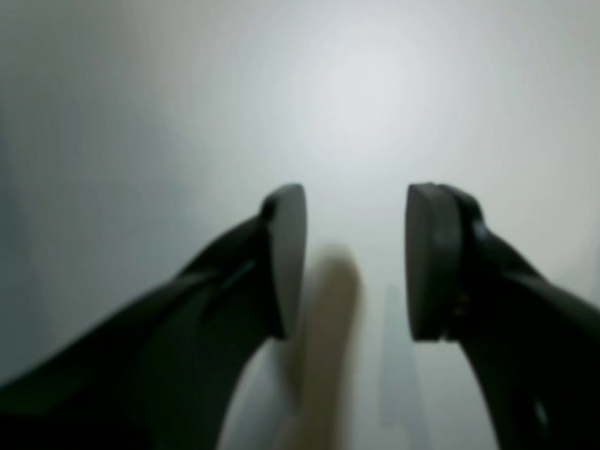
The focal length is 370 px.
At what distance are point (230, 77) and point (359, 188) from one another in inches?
2.69

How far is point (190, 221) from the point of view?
0.488 ft

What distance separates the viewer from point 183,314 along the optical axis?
0.067 meters

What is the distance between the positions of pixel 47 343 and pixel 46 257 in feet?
0.098

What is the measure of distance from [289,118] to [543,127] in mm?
128

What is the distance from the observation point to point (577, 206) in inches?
6.63

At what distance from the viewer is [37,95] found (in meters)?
0.147

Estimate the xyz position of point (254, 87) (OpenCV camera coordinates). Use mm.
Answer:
(-17, -56, 155)

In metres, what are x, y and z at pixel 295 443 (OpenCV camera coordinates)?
(-0.001, 0.086, 0.146)

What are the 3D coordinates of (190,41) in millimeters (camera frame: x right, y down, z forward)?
(-42, -72, 154)

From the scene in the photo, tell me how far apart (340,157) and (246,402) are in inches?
4.12

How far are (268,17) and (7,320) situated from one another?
0.147 metres

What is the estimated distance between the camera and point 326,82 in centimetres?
15.9

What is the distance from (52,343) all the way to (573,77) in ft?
0.852

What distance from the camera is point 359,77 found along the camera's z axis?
0.161 m

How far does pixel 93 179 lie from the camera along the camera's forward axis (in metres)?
0.147

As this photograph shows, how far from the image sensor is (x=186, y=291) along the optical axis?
2.83 inches

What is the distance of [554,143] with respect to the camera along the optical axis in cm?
17.0
